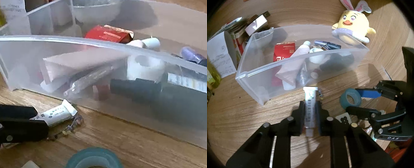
Which is the closer of the two, the spot at (149, 133) or the spot at (80, 160)?
the spot at (80, 160)
Using depth, how far is the spot at (90, 49) from the spot at (135, 162)?
about 0.090 m
the spot at (33, 148) further than 0.36 m from cam
no
